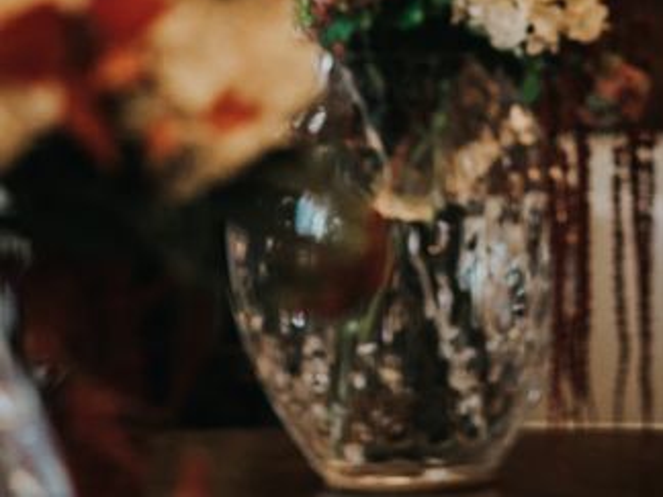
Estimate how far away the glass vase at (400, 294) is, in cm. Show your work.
Edges: (338, 69), (338, 493)
Real span ≈ 28.2 cm
Apparent span = 493 - 69 = 424 px
Focal length ≈ 4580 px
Depth = focal length * real span / apparent span = 4580 * 28.2 / 424 = 304.6 cm
